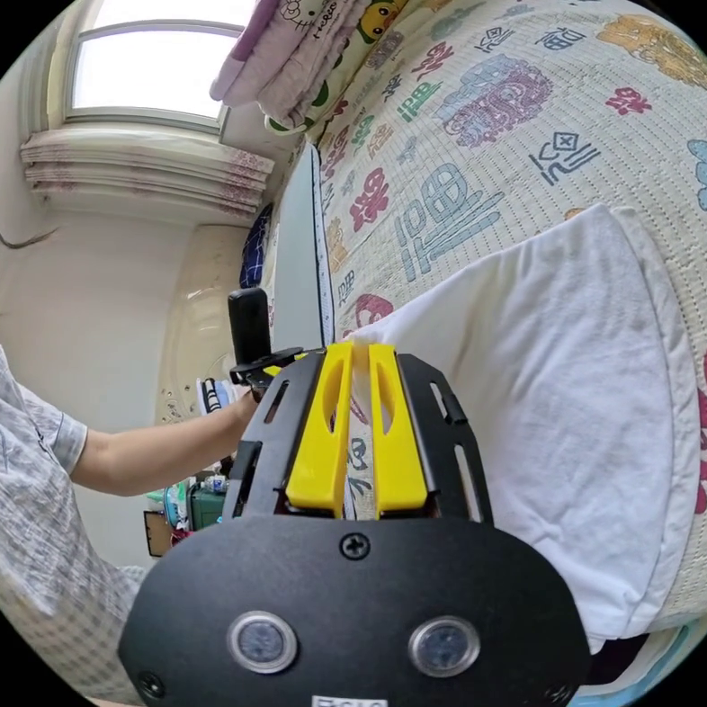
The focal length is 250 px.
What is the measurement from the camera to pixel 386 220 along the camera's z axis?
0.482 meters

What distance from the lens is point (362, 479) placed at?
0.478 metres

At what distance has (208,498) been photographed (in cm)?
132.5

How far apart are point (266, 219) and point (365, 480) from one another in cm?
216.7

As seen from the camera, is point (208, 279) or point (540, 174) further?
point (208, 279)

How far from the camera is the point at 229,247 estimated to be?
2.158 metres

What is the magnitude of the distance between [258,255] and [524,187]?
1947mm

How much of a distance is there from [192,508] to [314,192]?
193.2 centimetres

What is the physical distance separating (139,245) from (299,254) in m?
2.082

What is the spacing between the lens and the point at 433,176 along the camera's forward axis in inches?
14.42

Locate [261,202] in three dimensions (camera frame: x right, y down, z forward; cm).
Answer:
(-83.9, -135.9, 196.1)

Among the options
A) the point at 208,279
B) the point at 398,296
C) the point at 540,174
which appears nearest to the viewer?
the point at 540,174

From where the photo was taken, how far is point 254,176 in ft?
5.338

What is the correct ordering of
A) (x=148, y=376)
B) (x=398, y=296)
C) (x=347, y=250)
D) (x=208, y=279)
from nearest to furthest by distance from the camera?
(x=398, y=296)
(x=347, y=250)
(x=148, y=376)
(x=208, y=279)

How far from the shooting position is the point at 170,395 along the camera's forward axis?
166.3 cm

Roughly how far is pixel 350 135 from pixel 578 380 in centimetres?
94.7

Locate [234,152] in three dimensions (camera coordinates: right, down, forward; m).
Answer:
(-0.905, -1.509, 1.419)

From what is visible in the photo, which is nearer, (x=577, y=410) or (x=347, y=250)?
(x=577, y=410)

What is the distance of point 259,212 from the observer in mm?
2061

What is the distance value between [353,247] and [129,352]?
2075 mm

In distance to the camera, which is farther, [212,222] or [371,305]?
[212,222]

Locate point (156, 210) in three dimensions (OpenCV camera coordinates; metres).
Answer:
(-1.874, -1.339, 1.723)

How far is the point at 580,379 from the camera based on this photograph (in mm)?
155
